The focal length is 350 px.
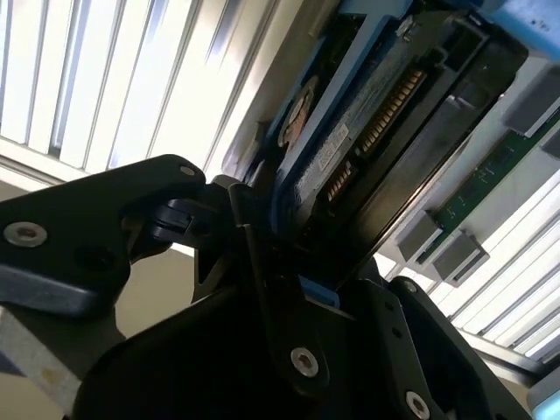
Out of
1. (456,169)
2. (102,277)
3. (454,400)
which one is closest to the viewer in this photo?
(102,277)

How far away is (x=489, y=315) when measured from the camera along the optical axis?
0.315 meters

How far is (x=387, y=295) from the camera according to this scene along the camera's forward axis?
3.96 inches

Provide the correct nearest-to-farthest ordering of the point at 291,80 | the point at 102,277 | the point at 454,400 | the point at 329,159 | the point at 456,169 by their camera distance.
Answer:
the point at 102,277, the point at 454,400, the point at 329,159, the point at 291,80, the point at 456,169

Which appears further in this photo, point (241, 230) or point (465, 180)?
point (465, 180)

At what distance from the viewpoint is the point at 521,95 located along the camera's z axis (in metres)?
0.210

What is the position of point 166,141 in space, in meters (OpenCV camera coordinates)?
(-0.078, -0.047, 0.243)

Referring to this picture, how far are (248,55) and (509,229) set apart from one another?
0.764 feet

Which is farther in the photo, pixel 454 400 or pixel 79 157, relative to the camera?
pixel 79 157

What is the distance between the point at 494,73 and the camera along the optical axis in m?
0.083

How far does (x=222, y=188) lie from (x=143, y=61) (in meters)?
0.141

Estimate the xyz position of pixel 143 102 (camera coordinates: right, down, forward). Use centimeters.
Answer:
(-8.9, -7.0, 22.9)

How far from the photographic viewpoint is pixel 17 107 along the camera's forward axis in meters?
0.235

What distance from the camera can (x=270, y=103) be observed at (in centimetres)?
22.2

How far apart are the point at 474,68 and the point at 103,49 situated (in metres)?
0.213

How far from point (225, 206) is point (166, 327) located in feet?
0.172

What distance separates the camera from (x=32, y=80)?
8.88 inches

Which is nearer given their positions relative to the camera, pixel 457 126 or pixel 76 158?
pixel 457 126

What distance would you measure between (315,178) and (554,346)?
1.195 feet

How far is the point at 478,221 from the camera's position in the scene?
25.6 centimetres

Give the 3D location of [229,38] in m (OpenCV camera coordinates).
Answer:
(-0.029, -0.102, 0.207)

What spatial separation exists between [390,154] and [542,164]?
20.2 centimetres

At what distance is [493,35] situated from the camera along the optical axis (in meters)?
0.082
